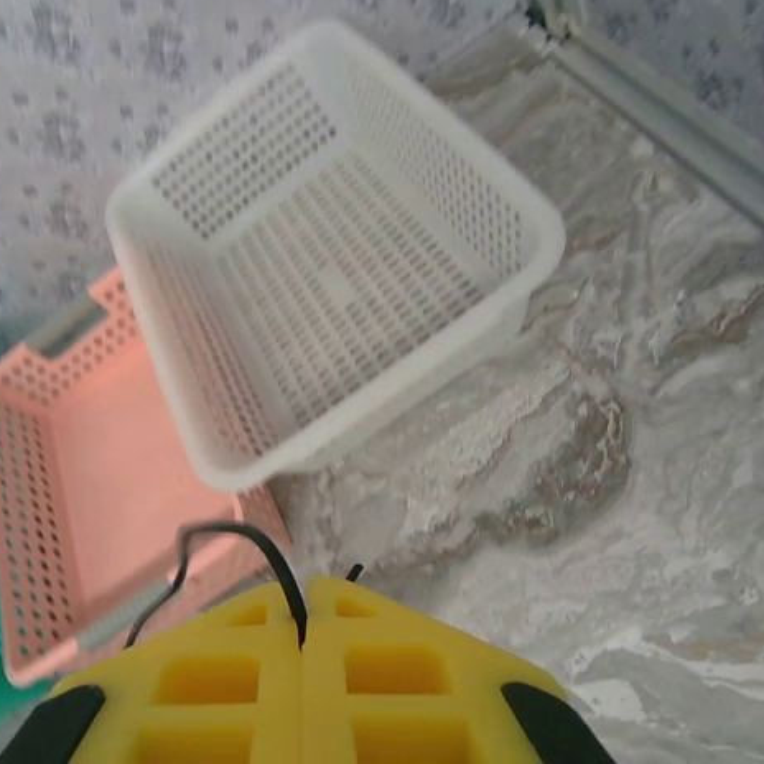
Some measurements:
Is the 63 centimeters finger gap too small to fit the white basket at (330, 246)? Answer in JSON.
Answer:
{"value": false}
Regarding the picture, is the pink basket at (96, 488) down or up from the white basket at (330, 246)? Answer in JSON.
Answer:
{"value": "down"}
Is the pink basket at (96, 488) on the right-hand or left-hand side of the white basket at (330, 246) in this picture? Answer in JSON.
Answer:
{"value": "left"}
